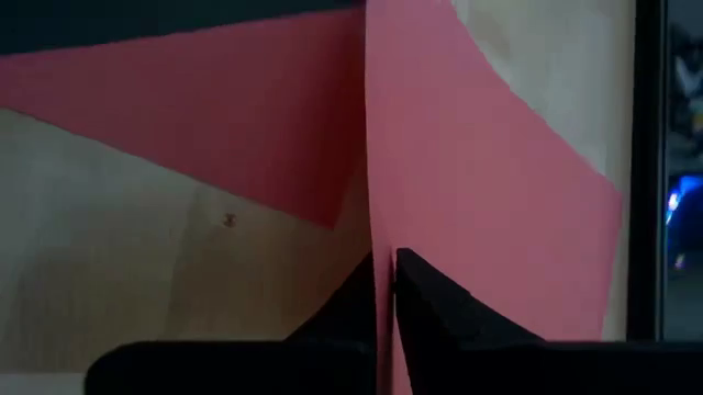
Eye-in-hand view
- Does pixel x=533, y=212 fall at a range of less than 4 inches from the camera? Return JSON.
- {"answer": false}
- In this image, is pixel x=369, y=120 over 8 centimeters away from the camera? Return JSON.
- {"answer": true}
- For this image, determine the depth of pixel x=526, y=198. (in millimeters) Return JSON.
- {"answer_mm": 238}
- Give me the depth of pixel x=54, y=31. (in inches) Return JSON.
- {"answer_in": 4.7}
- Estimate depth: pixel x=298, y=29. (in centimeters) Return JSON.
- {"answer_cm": 16.1}
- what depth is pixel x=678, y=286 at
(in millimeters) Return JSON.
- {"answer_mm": 300}
